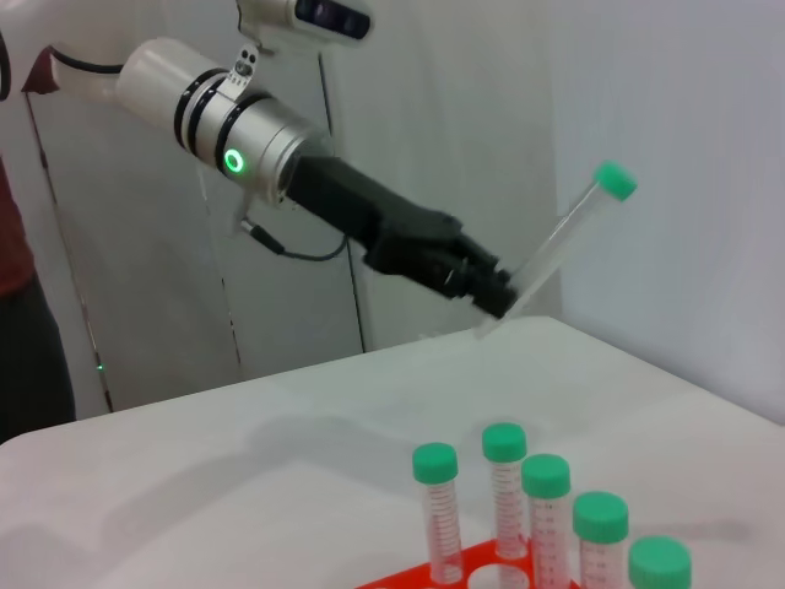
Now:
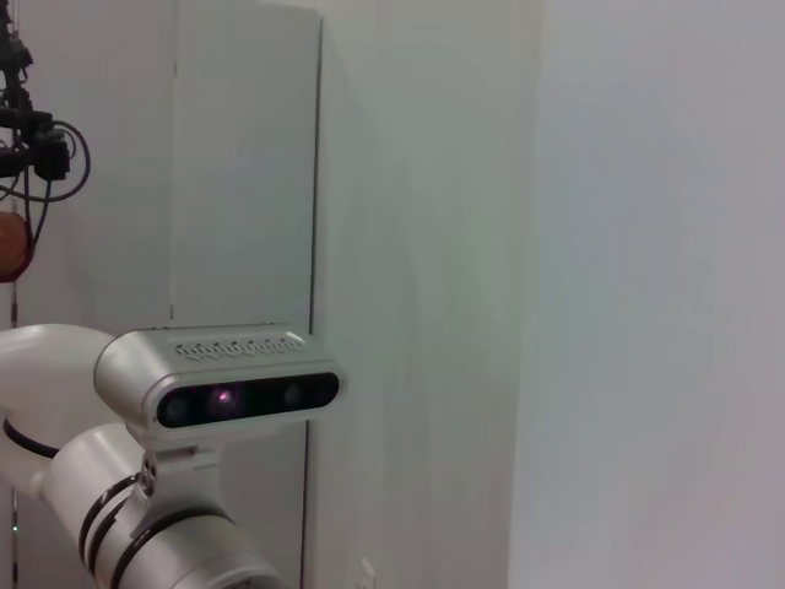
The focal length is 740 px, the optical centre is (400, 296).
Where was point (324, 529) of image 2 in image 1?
[379, 318]
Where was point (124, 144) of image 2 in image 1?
out of view
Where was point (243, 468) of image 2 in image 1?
[294, 277]
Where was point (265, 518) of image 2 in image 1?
[323, 319]
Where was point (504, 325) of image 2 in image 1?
[528, 72]
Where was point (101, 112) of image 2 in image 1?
out of view
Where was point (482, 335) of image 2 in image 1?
[507, 89]
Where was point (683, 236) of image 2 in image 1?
out of view
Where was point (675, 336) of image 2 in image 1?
[703, 0]
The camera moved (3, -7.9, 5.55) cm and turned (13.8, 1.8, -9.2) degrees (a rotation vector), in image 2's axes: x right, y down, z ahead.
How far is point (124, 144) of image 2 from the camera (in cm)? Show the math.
In image 1: out of view, so can't triangulate
Estimated depth ~ 203.5 cm
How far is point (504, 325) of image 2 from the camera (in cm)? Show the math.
In image 1: (528, 72)
Lens distortion: small
Without the rotation = (528, 72) rotated by (-13.8, -1.8, 9.2) degrees = (518, 277)
Disparity in y = 277 - 325 = -48 px
Pixels from centre = 277 - 296 = -19 px
Depth = (focal length * move down - pixels from centre * move ahead) / disparity = (740 * (-7.9) - (-19) * 5.55) / (-48) = (-5846 - (-105.45)) / (-48) = -5740.55 / (-48) = 119.6 cm
